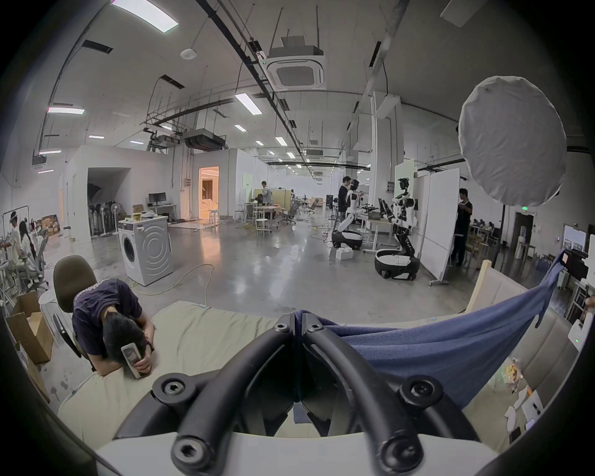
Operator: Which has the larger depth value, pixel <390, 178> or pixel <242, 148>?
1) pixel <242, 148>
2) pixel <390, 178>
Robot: 1) pixel <242, 148>
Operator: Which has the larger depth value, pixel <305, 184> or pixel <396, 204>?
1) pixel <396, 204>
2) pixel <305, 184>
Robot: 2) pixel <305, 184>
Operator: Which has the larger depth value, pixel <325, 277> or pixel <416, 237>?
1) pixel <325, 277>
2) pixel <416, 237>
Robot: 2) pixel <416, 237>
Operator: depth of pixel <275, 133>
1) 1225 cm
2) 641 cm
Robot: 2) 641 cm
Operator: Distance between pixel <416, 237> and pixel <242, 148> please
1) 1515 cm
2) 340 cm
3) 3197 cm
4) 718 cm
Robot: 4) 718 cm
